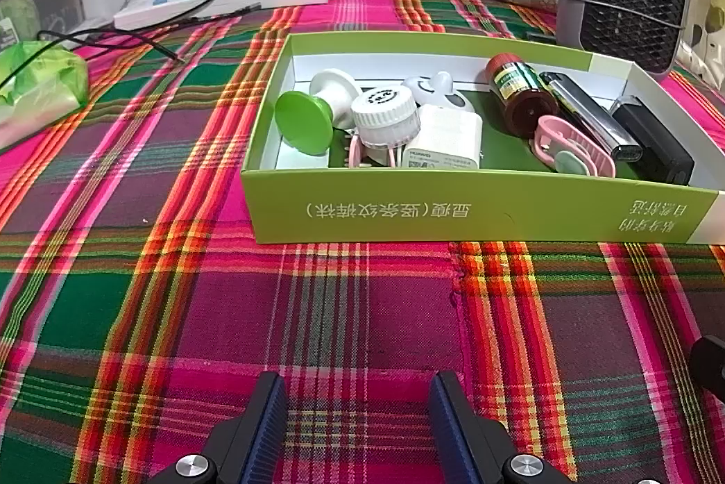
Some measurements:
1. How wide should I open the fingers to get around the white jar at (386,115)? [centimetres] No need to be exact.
3 centimetres
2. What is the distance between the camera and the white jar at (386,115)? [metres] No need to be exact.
0.16 metres
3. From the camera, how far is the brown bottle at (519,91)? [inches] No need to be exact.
8 inches
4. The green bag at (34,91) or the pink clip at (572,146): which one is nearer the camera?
the pink clip
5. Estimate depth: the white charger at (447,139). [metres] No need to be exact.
0.17 metres
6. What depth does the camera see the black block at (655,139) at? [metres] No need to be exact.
0.17 metres
